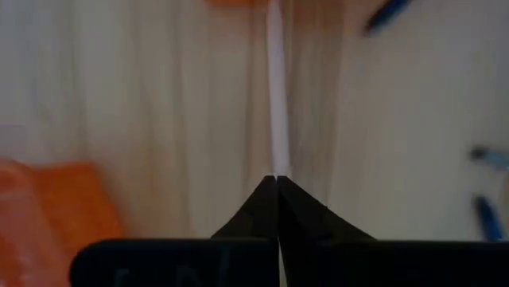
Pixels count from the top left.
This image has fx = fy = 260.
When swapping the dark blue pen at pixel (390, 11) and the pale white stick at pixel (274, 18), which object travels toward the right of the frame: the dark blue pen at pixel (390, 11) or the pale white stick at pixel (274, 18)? the pale white stick
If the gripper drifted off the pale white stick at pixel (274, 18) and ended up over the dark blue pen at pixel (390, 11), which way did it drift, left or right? right
